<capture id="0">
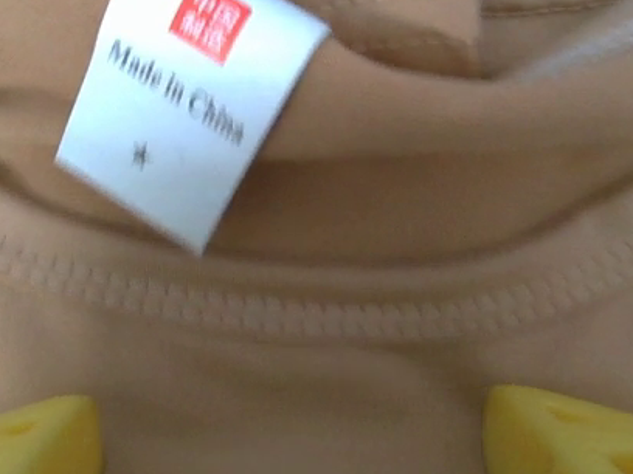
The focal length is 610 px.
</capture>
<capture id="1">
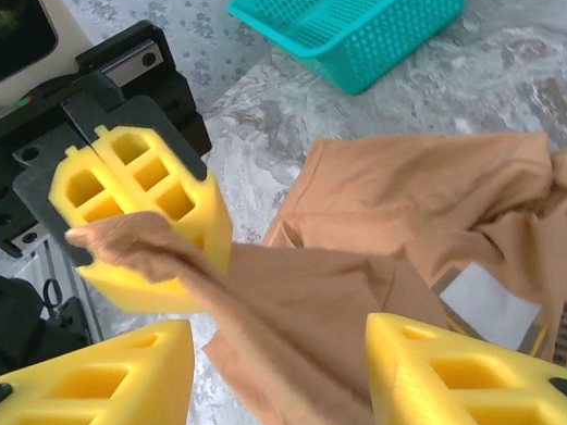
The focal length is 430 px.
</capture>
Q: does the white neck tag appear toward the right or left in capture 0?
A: Left
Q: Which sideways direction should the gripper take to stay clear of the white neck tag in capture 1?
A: Left
